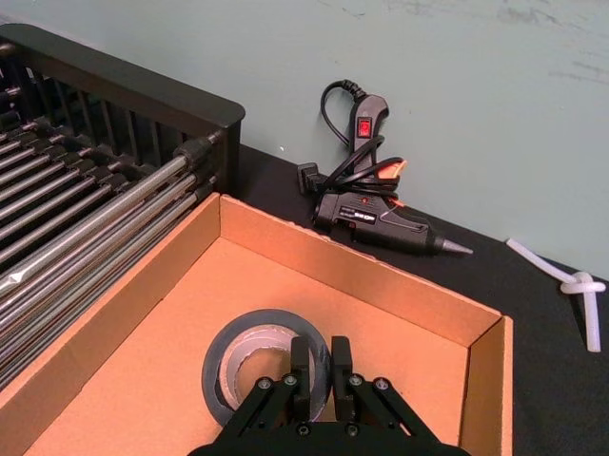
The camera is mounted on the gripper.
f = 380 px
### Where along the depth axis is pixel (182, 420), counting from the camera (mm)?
186 mm.

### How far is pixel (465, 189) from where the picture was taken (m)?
0.302 m.

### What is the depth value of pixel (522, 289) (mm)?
285 mm.

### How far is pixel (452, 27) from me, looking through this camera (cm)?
23.8 cm.

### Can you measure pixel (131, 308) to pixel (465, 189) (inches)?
10.1 in.

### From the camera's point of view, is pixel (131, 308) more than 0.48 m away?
Nope.

